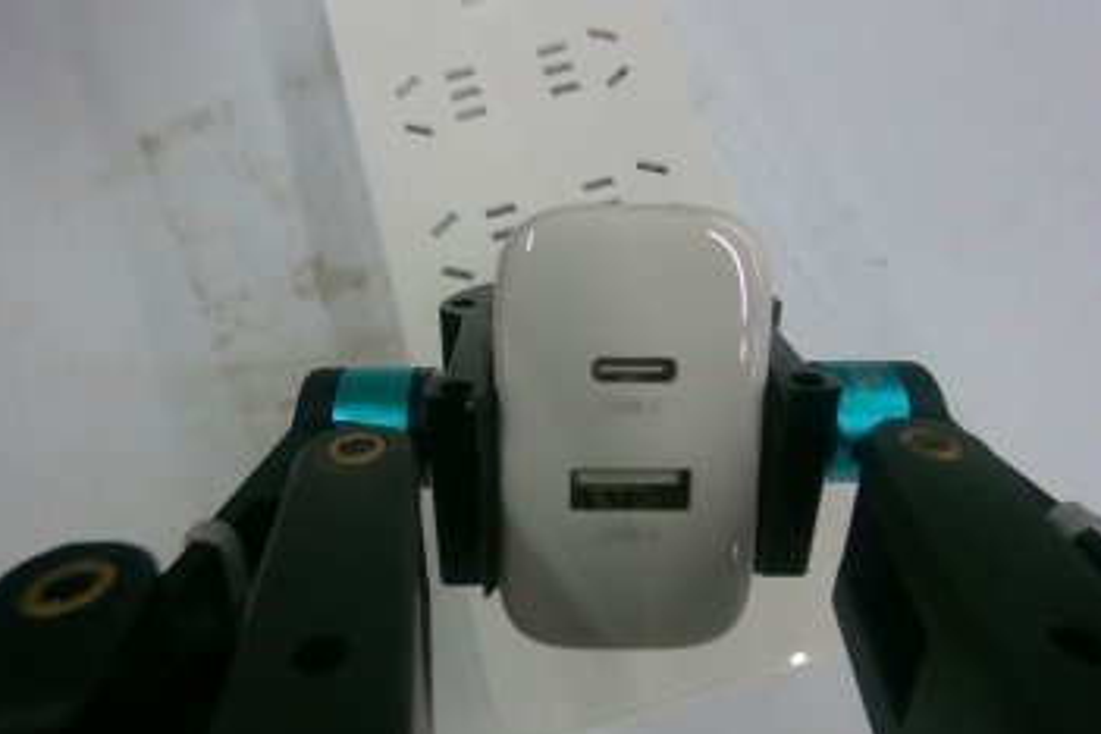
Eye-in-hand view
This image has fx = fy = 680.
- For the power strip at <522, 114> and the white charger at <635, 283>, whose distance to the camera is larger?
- the power strip
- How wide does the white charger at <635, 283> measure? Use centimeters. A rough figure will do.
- approximately 3 cm
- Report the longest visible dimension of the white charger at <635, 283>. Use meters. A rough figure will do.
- approximately 0.06 m
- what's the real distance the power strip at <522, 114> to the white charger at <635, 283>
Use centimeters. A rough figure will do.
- approximately 10 cm
